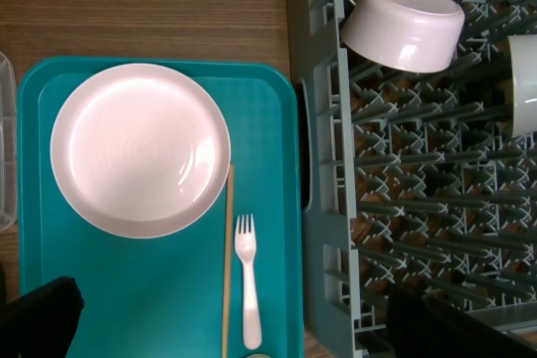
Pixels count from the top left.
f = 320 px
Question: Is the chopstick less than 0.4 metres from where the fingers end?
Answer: Yep

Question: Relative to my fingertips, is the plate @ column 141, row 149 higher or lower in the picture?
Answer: In the picture, the plate @ column 141, row 149 appears higher than the fingertips.

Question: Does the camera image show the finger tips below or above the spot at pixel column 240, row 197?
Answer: In the camera image, the finger tips are below the spot at pixel column 240, row 197.

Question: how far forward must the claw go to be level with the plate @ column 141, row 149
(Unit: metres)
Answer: About 0.267 metres.

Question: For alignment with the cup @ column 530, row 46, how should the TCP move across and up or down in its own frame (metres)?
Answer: The offset is 0.309 metres right and 0.050 metres up.

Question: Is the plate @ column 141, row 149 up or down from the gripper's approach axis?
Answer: In gripper coordinates, pointing straight at the plate @ column 141, row 149 requires the gripper to move down.

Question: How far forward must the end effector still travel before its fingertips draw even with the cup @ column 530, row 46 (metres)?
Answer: Approximately 0.292 metres.

